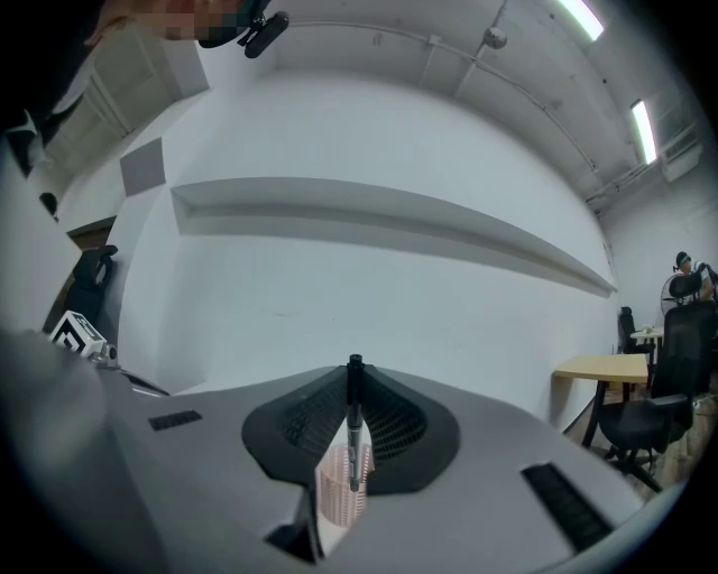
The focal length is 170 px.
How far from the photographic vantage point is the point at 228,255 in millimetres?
563

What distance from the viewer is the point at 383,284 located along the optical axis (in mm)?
626

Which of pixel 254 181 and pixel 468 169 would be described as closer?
pixel 254 181

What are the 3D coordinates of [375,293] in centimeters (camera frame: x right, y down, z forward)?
(5.6, 3.6, 61.4)

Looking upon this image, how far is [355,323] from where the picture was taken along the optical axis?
578 millimetres

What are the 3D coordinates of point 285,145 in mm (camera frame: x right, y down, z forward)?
(-299, -558, 538)

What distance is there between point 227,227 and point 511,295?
140.1 centimetres

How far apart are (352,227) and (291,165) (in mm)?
330

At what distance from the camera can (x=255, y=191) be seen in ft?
1.801

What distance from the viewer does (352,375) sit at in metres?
0.103

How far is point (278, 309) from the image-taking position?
0.549 metres

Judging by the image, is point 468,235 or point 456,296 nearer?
point 456,296

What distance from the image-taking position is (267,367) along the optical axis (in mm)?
498

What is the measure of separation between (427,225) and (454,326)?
1.505 feet

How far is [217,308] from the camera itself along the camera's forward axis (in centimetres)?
51.2

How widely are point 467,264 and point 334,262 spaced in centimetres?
60.3

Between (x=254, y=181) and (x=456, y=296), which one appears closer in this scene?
(x=254, y=181)

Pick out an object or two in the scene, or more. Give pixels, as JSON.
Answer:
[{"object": "slim black pen", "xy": [355, 426]}]
